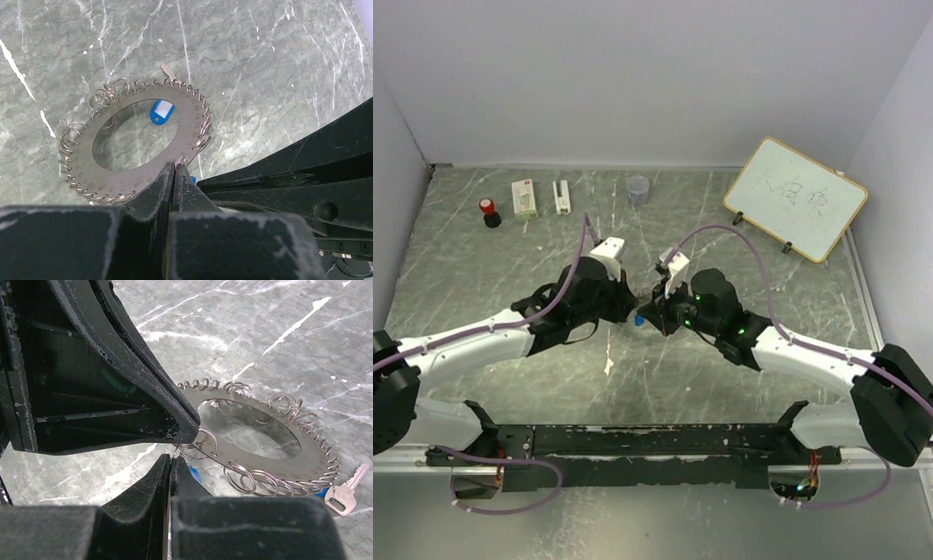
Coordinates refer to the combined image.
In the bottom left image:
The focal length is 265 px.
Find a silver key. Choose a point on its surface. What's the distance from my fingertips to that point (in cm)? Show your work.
Where the fingertips would meet: pixel (177, 458), depth ≈ 14.9 cm
Silver key: pixel (344, 495), depth ≈ 22.9 cm
Forward = object depth − fingertip depth = 22.9 − 14.9 = 8.0 cm
Right of the fingertips ≈ 14.5 cm
Down from the fingertips ≈ 4.2 cm
Distance = √(forward² + right² + down²) = √(8.0² + 14.5² + 4.2²) = 17.1 cm
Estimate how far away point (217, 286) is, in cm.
33.2
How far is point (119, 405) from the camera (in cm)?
12.0
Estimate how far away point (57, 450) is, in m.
0.122
